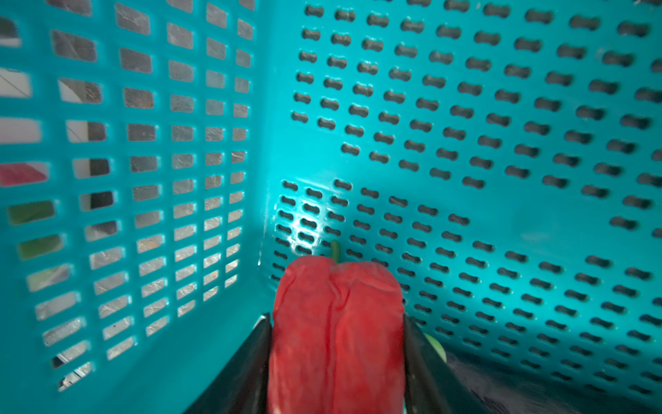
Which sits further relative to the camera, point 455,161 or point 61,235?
point 455,161

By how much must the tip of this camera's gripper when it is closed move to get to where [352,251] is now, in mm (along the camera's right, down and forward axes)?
(12, -21, 45)

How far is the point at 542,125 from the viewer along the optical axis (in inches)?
3.90

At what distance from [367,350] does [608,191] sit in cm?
11.7

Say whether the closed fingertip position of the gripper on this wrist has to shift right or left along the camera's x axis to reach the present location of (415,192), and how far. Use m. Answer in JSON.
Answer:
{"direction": "right", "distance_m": 0.042}

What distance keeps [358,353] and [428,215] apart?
7.0 cm

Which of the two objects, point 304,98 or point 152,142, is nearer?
point 152,142

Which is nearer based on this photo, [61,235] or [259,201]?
[61,235]

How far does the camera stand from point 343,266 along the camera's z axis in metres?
0.10

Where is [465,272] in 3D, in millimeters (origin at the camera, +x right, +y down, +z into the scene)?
(69, 36, 122)

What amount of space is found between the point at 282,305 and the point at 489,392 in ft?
0.34

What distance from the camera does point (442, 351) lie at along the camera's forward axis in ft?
0.40

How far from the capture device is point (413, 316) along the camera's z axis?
13.7 cm

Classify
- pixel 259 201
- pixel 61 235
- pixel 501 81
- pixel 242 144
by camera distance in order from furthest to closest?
1. pixel 259 201
2. pixel 242 144
3. pixel 501 81
4. pixel 61 235

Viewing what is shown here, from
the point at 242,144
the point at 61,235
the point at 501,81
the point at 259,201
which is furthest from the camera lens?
the point at 259,201

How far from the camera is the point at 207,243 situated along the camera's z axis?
12.9 cm

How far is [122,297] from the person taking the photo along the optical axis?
0.304 ft

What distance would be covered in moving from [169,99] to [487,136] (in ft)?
0.43

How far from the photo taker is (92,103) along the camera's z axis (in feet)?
0.23

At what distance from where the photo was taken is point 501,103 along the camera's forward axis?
99 millimetres

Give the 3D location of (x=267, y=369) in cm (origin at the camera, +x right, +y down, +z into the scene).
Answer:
(-2.5, 6.0, 8.7)

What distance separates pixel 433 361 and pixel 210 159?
11.4 centimetres

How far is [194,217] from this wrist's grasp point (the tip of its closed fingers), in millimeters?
78

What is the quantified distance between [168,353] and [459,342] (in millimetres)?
156

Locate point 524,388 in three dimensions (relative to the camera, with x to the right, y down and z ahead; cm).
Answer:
(8.8, 8.2, 10.8)

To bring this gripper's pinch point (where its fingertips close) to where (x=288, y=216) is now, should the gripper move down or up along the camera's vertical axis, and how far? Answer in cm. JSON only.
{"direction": "up", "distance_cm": 4.1}

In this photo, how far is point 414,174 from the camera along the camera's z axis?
0.12 m
